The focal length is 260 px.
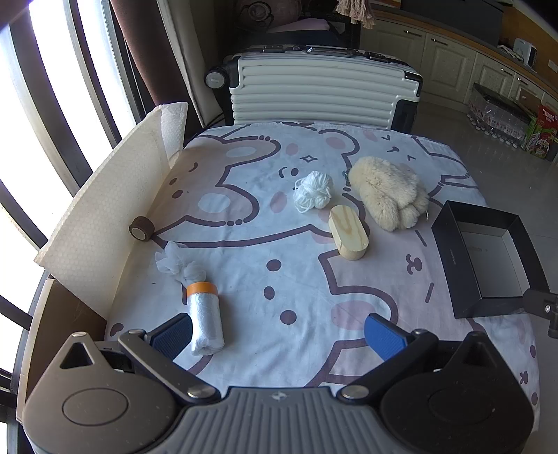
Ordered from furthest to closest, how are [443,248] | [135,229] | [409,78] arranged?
[409,78]
[135,229]
[443,248]

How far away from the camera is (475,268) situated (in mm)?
361

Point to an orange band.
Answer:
(202,288)

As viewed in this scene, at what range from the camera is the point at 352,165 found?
516 millimetres

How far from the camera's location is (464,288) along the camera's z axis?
299 mm

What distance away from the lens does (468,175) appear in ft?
1.680

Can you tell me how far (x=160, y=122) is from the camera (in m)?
0.463

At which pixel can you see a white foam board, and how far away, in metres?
[105,224], 0.346 metres

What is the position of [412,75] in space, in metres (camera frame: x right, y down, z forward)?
(0.331, -0.444, 0.466)

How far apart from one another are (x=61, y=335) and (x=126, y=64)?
1.972 ft

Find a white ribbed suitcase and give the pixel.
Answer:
[321, 91]

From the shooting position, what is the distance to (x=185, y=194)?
49.2 cm

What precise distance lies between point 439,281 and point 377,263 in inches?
4.34

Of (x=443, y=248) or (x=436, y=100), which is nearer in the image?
(x=443, y=248)

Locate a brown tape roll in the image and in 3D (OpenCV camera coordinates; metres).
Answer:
(141, 228), at (-0.241, -0.048, 0.416)

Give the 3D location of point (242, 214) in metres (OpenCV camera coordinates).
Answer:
(-0.062, -0.070, 0.446)

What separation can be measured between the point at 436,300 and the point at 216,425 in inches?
15.11

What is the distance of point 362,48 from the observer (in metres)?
1.004

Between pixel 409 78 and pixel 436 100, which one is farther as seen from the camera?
pixel 436 100

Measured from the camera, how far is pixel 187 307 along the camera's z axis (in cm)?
35.6

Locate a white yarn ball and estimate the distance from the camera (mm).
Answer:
(313, 190), 416 mm

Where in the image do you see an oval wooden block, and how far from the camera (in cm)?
(349, 232), 38.5 cm

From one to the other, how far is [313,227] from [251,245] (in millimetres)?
103
